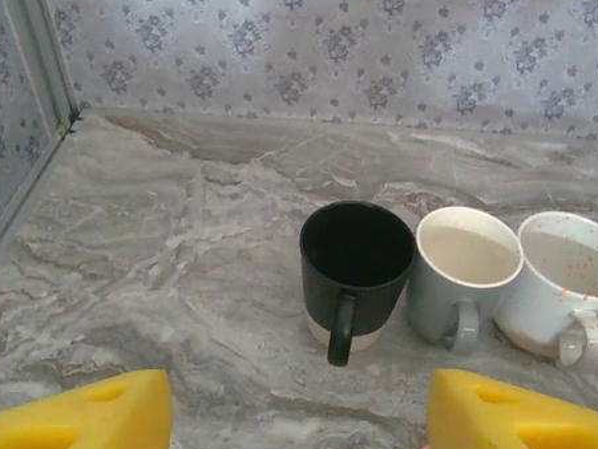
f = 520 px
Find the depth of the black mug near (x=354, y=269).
about 17.5 inches
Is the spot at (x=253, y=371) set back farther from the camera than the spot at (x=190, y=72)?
no
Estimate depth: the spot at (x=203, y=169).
about 23.8 inches
